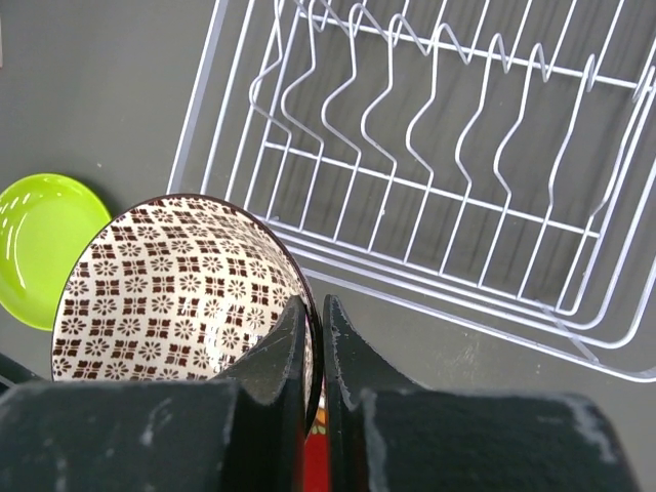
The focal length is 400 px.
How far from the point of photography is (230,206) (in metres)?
0.150

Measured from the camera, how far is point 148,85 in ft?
1.225

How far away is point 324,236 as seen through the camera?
0.352 meters

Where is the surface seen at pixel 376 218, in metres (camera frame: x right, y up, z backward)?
(0.041, 0.026, -0.341)

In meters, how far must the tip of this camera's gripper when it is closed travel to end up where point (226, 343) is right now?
0.060

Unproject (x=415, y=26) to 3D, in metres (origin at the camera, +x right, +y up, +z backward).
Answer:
(0.072, 0.183, -0.326)

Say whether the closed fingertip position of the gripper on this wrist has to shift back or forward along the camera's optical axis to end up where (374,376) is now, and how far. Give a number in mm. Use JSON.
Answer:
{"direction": "back", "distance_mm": 71}

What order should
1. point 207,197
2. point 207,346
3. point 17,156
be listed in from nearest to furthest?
point 207,197 < point 207,346 < point 17,156

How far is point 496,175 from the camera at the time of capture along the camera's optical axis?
0.323 m

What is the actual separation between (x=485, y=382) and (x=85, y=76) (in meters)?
0.465

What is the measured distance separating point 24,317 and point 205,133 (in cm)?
25.6

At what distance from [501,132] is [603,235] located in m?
0.113

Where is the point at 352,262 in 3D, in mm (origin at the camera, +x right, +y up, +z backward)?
(21, -12, -350)

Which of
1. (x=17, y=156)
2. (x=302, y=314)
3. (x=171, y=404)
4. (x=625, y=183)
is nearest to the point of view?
(x=171, y=404)

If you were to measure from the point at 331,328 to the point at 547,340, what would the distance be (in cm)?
28.8

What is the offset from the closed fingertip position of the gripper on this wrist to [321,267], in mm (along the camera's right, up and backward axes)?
(-2, 5, -207)

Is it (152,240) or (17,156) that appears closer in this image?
(152,240)

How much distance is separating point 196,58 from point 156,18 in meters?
0.056

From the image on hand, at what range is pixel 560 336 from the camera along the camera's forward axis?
1.069 ft

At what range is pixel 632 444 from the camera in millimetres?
320

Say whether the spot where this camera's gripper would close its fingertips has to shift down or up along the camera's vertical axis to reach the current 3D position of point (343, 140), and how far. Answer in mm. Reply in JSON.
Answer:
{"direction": "up", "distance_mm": 113}

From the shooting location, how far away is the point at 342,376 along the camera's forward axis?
0.254ft

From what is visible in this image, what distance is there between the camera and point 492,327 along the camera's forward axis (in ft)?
1.097

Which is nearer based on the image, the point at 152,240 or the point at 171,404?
the point at 171,404

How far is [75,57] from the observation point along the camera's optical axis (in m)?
0.385

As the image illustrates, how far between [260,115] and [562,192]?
260 millimetres

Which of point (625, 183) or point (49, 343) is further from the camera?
point (49, 343)
